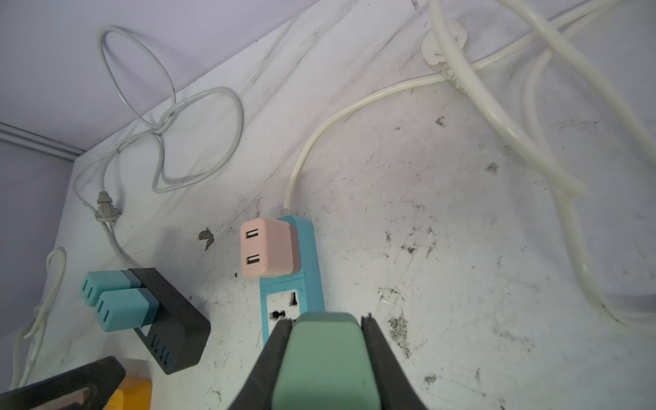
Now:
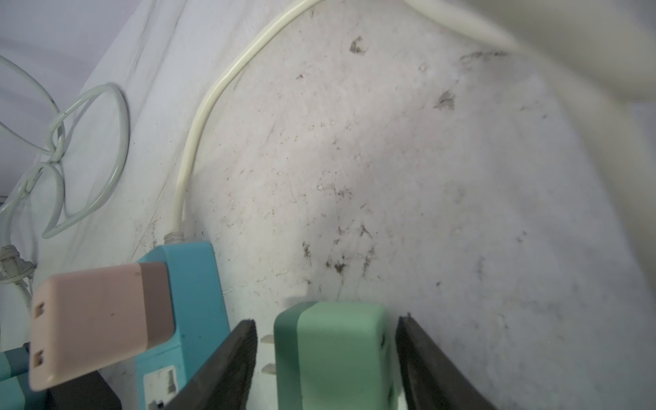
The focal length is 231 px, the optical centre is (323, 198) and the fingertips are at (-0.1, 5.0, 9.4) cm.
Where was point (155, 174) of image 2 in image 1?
[265, 165]
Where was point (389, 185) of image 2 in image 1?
[450, 207]
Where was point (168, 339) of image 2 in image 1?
[296, 272]
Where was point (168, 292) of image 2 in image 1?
[297, 244]
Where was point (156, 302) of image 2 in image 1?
[294, 247]
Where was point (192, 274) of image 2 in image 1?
[305, 237]
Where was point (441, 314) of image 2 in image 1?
[473, 283]
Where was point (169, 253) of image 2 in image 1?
[296, 221]
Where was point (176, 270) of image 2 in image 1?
[299, 232]
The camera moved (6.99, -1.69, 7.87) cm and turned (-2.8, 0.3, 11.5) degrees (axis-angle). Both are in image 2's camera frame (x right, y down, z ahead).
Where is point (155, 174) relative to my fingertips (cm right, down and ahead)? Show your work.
In image 1: (265, 165)
Lens distortion: small
Corrected for the turn = (265, 165) rotated by (2.8, -0.3, -11.5) degrees = (257, 166)
Shift in x = 257 − 155 = 102 px
Pixels from centre = 257 − 323 = -66 px
Depth = (focal length × move right − pixels from centre × move ahead) ÷ shift = (231 × 6.99 − (-66) × 7.87) ÷ 102 = (1614.69 − (-519.42)) ÷ 102 = 2134.11 ÷ 102 = 20.9 cm
Right of the camera ≈ -15.3 cm
Down from the camera ≈ -2.0 cm
Offset = (right, down, depth) − fingertips = (-15.3, -2.0, 20.9) − (-0.1, 5.0, 9.4) = (-15.2, -7.0, 11.5) cm
Between the fingers? no
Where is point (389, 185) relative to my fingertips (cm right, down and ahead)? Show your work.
In image 1: (450, 207)
Lens distortion: small
Corrected for the turn = (450, 207) rotated by (2.8, -0.3, -11.5) degrees = (447, 170)
Shift in x = 447 − 389 = 58 px
Pixels from centre = 447 − 323 = 124 px
Depth = (focal length × move right − pixels from centre × move ahead) ÷ shift = (231 × 6.99 − 124 × 7.87) ÷ 58 = (1614.69 − 975.88) ÷ 58 = 638.81 ÷ 58 = 11.0 cm
Right of the camera = (x − centre x) × depth ÷ focal length = (389 − 323) × 11.0 ÷ 231 = 3.1 cm
Down from the camera = (y − centre y) × depth ÷ focal length = (185 − 198) × 11.0 ÷ 231 = -0.6 cm
Offset = (right, down, depth) − fingertips = (3.1, -0.6, 11.0) − (-0.1, 5.0, 9.4) = (3.2, -5.6, 1.6) cm
Between the fingers? no
